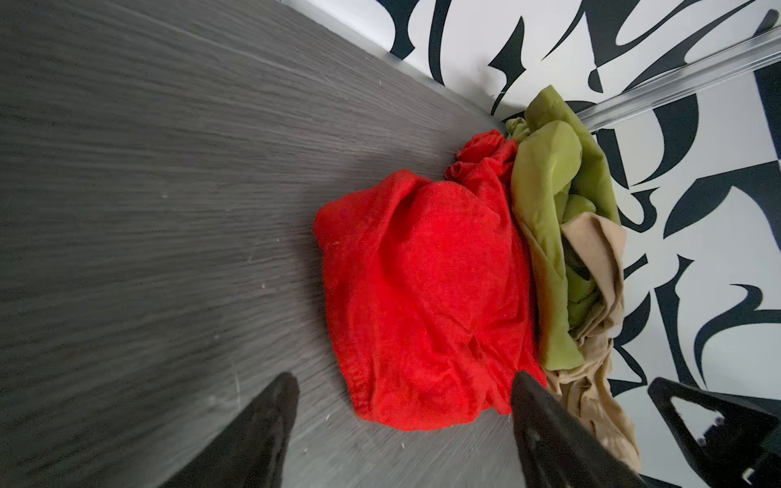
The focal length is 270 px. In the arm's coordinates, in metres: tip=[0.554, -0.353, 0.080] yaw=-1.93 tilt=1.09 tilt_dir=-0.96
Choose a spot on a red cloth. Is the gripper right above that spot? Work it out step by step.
Red cloth: pixel (422, 287)
Where the gripper would land: (310, 378)
Error right in the picture ≈ 0.055 m
Error up in the picture ≈ 0.044 m
Picture right, in the arm's axes = (cos(yaw), sin(yaw)) = (cos(-1.93), sin(-1.93)) = (-0.352, -0.936)
Picture up, in the arm's axes = (-sin(yaw), cos(yaw)) = (0.936, -0.352)
Move = error right × picture right + error up × picture up = 0.055 × (-0.352, -0.936) + 0.044 × (0.936, -0.352) = (0.022, -0.067) m
Goal = tip + move = (0.554, -0.353) + (0.022, -0.067) = (0.576, -0.420) m
Distance to move = √(0.022² + (-0.067)²) = 0.071 m
Lined up (within 0.02 m)? 0.071 ≥ 0.02, so no
